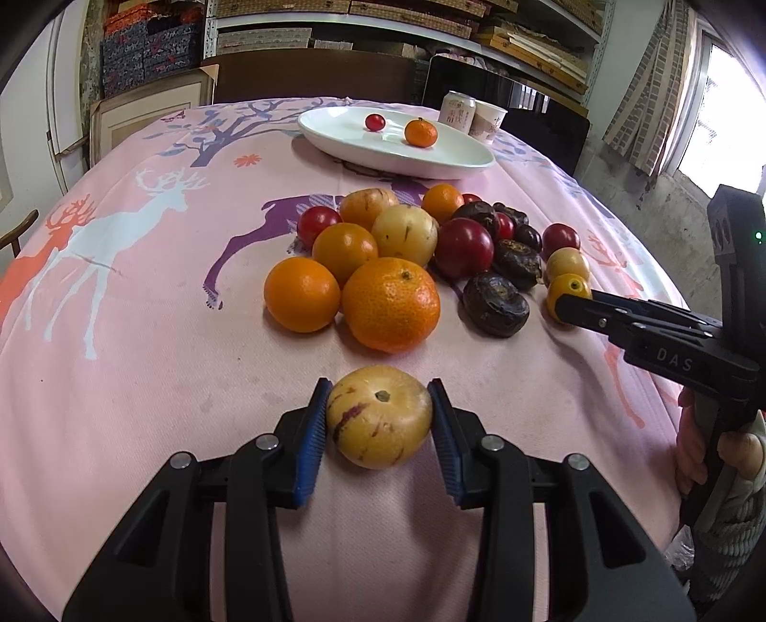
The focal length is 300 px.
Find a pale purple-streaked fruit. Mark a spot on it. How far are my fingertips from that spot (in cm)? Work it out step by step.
Where the fingertips would meet: at (377, 392), depth: about 13.1 cm
Pale purple-streaked fruit: at (379, 415), depth: about 9.4 cm
Forward = object depth - fingertip depth = 9.4 - 13.1 = -3.7 cm
Right of the fingertips: about 0.1 cm
Down from the fingertips: about -0.2 cm
Straight-line distance = sqrt(forward^2 + right^2 + down^2) = sqrt((-3.7)^2 + 0.1^2 + (-0.2)^2) = 3.7 cm
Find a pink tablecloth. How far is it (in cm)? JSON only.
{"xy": [144, 364], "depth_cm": 11.5}
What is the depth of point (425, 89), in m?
0.924
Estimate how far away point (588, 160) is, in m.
1.208
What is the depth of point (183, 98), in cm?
72.9
